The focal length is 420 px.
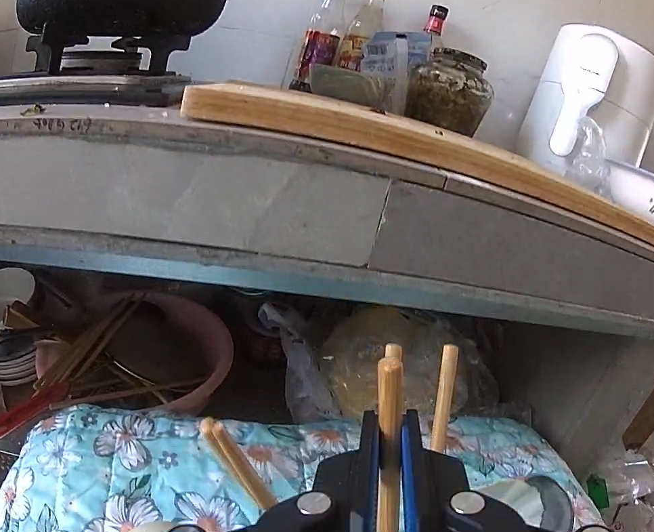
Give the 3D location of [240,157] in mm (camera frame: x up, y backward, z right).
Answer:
(59, -217, -48)

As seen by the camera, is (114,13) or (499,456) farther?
(499,456)

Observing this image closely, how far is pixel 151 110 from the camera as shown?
240 millimetres

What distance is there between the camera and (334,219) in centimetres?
23.8

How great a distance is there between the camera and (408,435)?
0.10 meters

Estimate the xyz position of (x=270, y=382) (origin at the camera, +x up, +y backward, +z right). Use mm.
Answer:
(-171, -600, -87)

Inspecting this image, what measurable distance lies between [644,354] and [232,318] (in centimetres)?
61.8

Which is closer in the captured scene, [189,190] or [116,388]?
[189,190]

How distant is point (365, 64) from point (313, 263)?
48.3 cm

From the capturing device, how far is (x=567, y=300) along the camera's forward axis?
0.29 meters

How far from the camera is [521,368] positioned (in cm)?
61.1

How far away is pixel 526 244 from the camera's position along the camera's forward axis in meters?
0.26

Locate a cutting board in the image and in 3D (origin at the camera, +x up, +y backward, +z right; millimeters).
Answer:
(422, 141), at (75, -238, 55)

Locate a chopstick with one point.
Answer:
[388, 501]

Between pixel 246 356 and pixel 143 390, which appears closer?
pixel 143 390

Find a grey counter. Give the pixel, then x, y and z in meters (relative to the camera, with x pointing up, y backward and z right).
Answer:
(253,189), at (0.042, -0.225, -0.041)

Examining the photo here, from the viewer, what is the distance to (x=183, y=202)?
0.22m

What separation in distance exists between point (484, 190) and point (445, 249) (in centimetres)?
4.4

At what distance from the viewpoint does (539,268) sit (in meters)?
0.27

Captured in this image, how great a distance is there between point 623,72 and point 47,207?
2.458 ft
